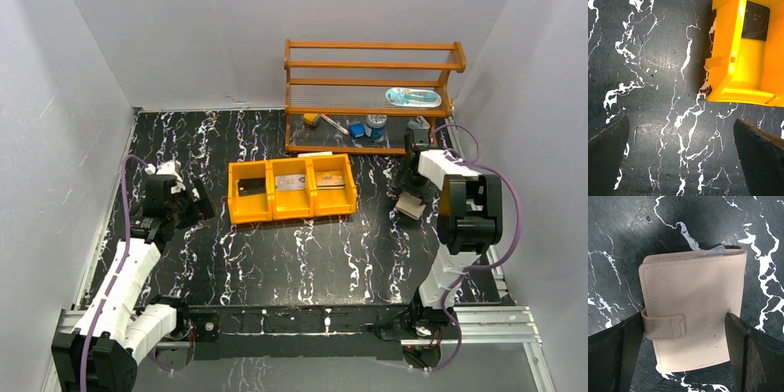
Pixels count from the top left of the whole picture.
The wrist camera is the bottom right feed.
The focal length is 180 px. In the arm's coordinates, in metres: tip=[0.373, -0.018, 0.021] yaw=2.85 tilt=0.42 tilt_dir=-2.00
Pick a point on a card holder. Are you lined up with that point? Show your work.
Card holder: pixel (695, 294)
Going straight down, the gripper lands at: (683, 316)
Offset right in the image ≈ 0.009 m
Offset up in the image ≈ 0.025 m
Image right, in the arm's axes = (cos(yaw), sin(yaw)) = (cos(2.85), sin(2.85)) = (-0.958, 0.287)
Image up, in the arm's axes = (-sin(yaw), cos(yaw)) = (-0.287, -0.958)
Move = offset right × image right + offset up × image up = 0.009 × (-0.958, 0.287) + 0.025 × (-0.287, -0.958) = (-0.016, -0.021) m
Target = tip + move = (0.373, -0.018) + (-0.016, -0.021) = (0.357, -0.039) m
Distance to move = √((-0.016)² + (-0.021)²) = 0.026 m
Lined up (within 0.02 m)? 0.026 ≥ 0.02, so no
